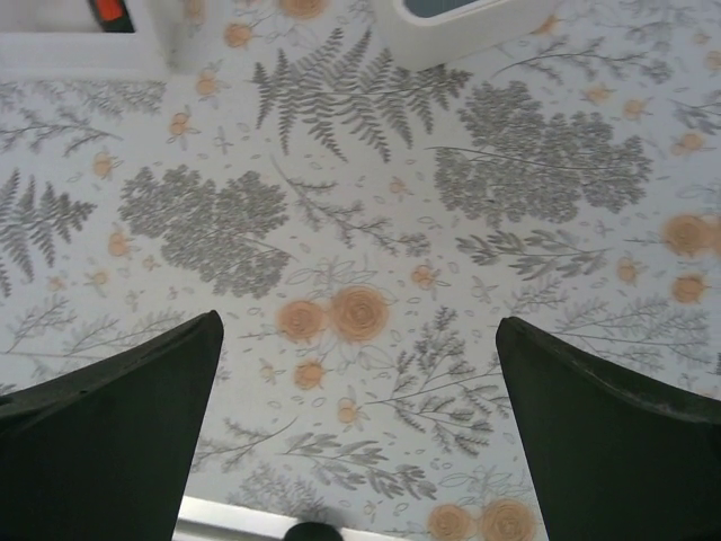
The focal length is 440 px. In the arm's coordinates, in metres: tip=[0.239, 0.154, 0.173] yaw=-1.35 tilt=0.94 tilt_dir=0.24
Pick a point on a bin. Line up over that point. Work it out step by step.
Bin: at (79, 51)
Spot straight below the gripper: (366, 311)
Offset right in the picture ≈ -0.184 m
Offset up in the picture ≈ 0.167 m
Picture right, in the arm's axes = (cos(yaw), sin(yaw)) = (cos(-1.35), sin(-1.35)) = (0.219, -0.976)
Picture up, in the arm's axes = (-sin(yaw), cos(yaw)) = (0.976, 0.219)
Move = offset right · picture right + offset up · picture up = -0.184 · (0.219, -0.976) + 0.167 · (0.976, 0.219) = (0.123, 0.216) m
New position = tip + move = (0.239, 0.154) + (0.123, 0.216) = (0.362, 0.370) m
Length of the move = √(0.123² + 0.216²) = 0.249 m
Already lined up (within 0.02 m)? 0.249 ≥ 0.02, so no
